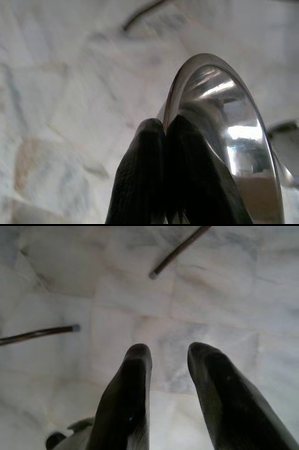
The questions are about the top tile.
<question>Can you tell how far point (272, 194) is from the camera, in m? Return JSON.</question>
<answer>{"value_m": 0.178}</answer>
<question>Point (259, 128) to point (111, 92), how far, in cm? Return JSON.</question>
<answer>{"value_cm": 66.1}</answer>
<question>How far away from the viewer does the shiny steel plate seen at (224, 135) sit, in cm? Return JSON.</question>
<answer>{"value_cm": 19.1}</answer>
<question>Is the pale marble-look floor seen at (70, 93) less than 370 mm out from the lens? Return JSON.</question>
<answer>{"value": false}</answer>
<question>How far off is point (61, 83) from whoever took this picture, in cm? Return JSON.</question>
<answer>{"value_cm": 84.3}</answer>
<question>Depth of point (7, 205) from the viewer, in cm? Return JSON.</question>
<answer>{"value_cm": 94.2}</answer>
